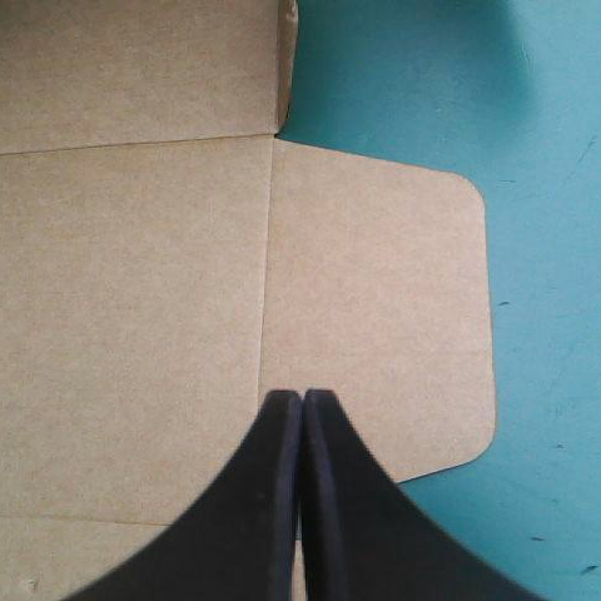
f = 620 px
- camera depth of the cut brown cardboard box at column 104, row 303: 11.6 inches
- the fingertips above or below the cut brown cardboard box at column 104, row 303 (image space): below
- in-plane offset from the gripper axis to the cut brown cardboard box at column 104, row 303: 3.6 inches left / 1.8 inches down
